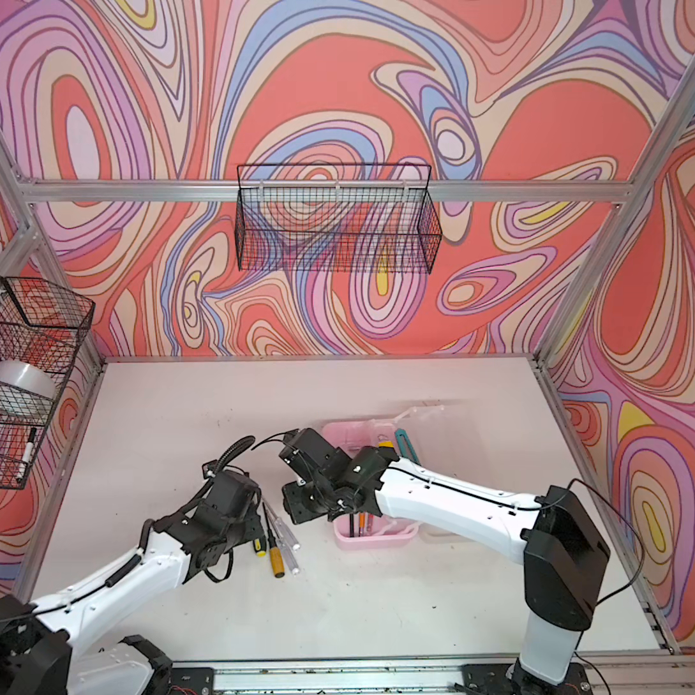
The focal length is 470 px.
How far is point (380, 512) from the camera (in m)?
0.597
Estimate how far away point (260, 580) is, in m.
0.872
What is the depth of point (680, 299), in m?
0.828
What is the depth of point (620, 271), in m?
1.003
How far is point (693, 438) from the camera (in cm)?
79.5
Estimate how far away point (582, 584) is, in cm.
46.4
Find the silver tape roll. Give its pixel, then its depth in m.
(21, 381), 0.745 m
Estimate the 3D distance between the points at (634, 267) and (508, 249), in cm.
24.5
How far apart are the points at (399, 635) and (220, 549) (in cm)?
39.2
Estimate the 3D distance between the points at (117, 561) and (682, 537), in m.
0.934
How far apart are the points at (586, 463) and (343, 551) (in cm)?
63.0
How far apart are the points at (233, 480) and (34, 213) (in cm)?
71.7
